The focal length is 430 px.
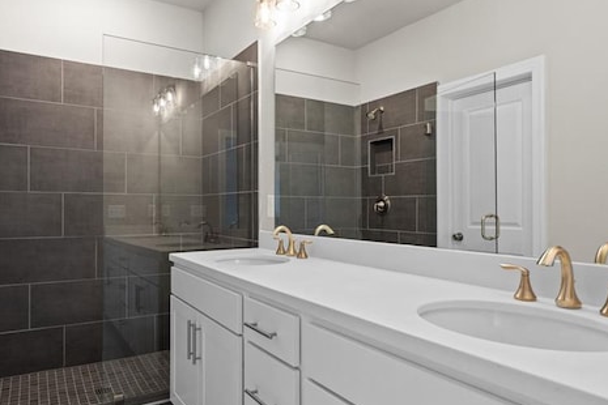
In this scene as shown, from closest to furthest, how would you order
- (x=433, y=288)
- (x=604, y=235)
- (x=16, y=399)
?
(x=604, y=235) → (x=433, y=288) → (x=16, y=399)

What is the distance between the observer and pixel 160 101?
2.39 metres

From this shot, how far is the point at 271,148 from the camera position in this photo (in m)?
2.43

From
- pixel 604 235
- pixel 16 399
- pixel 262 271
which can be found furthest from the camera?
pixel 16 399

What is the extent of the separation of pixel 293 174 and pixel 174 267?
0.77m

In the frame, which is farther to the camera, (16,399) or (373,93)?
(16,399)

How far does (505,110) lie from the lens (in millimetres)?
1284

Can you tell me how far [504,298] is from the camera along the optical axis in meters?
1.13

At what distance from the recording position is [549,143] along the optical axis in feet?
3.83

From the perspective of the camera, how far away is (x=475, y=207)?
1389mm

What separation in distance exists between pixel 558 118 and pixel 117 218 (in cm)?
213

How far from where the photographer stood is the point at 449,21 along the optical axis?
1.47 meters

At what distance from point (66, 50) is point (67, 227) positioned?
1.17 metres

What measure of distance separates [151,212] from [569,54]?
80.5 inches

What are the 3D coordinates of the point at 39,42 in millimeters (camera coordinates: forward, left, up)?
(2715, 1697, 1027)

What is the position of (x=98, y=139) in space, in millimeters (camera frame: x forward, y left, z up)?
(2892, 1405, 433)

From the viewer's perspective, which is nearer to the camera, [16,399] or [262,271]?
[262,271]

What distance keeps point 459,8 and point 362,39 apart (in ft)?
1.57

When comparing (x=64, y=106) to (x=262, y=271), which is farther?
(x=64, y=106)

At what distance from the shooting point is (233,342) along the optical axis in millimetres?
1475

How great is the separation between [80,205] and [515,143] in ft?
8.62

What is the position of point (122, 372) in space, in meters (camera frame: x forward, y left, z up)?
(2.34, 1.02, -0.95)

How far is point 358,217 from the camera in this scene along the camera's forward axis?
1859 millimetres
